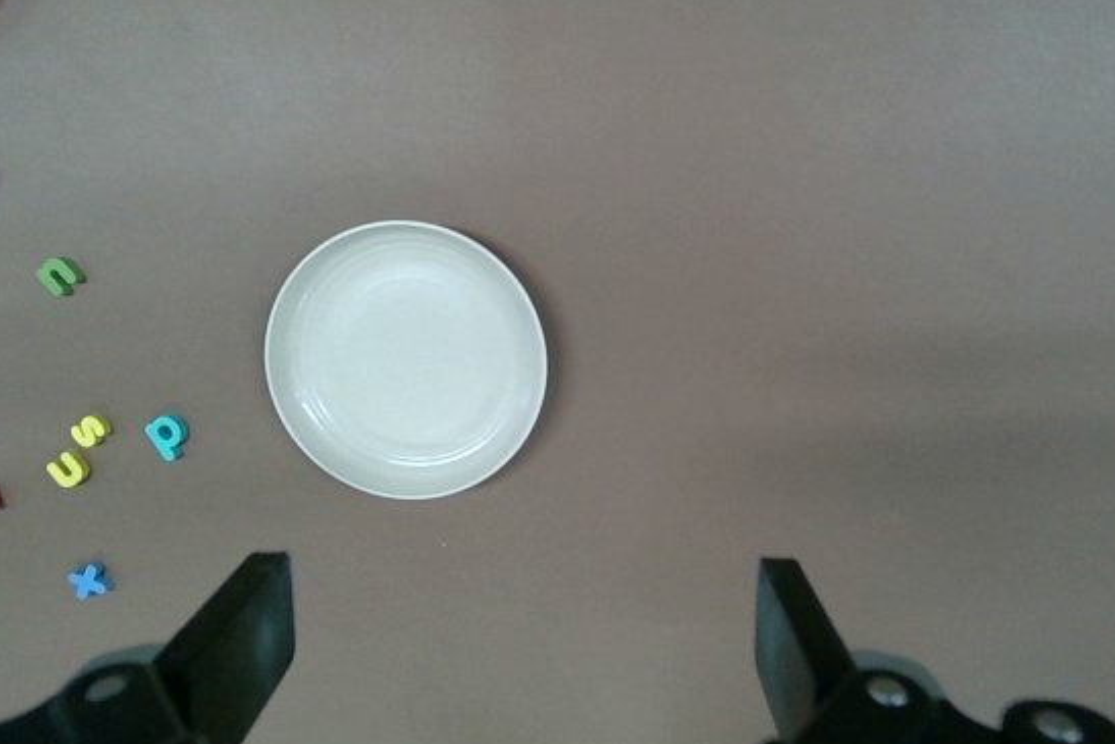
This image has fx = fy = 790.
- Tell me if the plate at x=404, y=335 would slide into a 15 centimetres opening without touching the sides.
= No.
- What is the distance between the camera and the plate at x=404, y=335? Measure in cm. Digits only.
= 56
